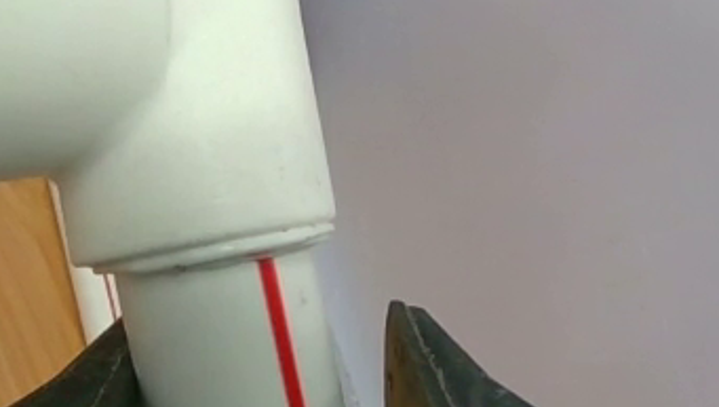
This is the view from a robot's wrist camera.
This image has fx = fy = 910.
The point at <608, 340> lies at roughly 0.528 m from the camera.
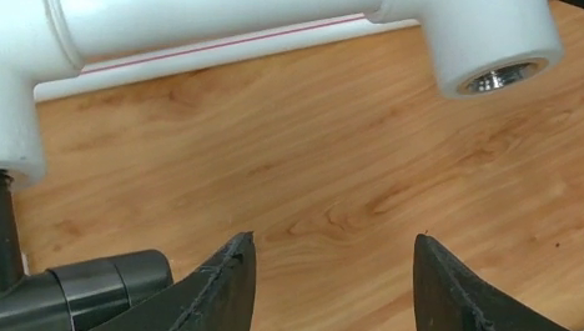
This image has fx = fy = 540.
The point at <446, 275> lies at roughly 0.107 m from the camera.
